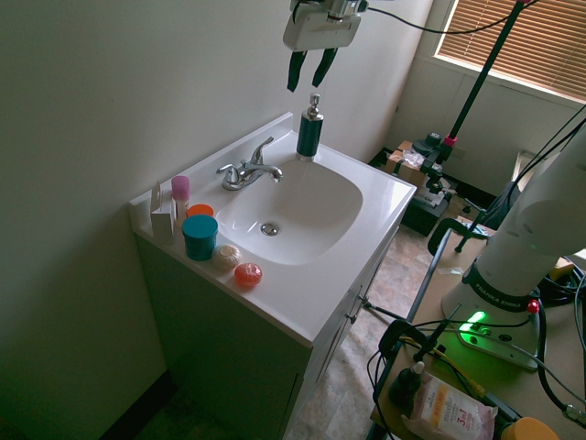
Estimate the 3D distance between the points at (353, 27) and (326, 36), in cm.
8.9
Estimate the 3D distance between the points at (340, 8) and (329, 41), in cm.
8.2
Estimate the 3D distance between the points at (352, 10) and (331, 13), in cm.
4.9
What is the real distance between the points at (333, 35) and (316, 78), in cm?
11.5
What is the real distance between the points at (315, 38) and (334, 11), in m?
0.060
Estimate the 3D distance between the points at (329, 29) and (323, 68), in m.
0.101
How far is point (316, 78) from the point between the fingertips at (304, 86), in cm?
4.2
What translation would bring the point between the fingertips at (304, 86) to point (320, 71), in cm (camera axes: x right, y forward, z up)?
3.7, 0.1, 3.7
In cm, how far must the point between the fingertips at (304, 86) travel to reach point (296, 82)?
5.7
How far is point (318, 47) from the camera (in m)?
0.759
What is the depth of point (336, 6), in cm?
69.1
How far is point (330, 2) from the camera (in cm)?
68.6
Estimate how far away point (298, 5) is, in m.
0.663
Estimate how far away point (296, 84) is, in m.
0.804
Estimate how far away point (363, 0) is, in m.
0.583
